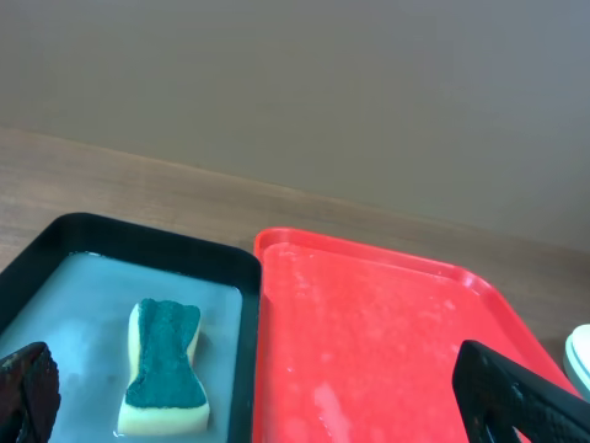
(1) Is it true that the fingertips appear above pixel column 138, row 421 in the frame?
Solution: Yes.
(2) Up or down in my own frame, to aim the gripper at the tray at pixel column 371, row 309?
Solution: Down.
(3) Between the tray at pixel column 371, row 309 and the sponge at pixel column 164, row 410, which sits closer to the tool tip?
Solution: The sponge.
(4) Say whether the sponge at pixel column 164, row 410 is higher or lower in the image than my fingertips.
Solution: Lower.
